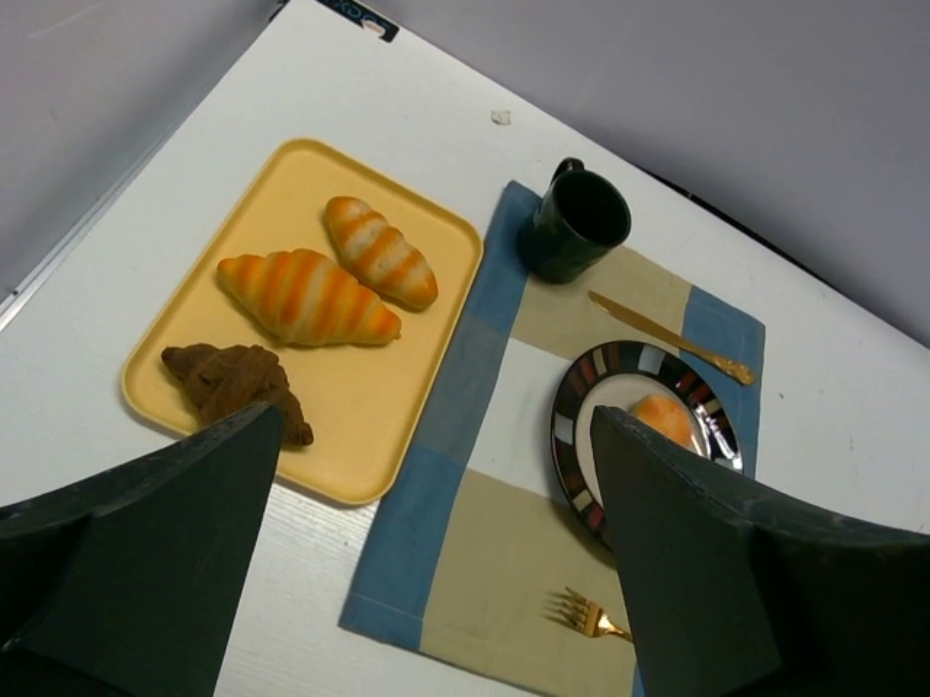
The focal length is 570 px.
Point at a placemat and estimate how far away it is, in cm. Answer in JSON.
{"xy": [475, 537], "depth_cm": 47.1}
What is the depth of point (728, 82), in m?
0.631
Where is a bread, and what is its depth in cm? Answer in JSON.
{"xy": [372, 247], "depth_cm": 50.2}
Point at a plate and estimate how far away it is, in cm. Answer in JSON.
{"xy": [615, 373], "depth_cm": 57.2}
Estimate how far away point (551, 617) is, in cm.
46.9
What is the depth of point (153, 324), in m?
0.434
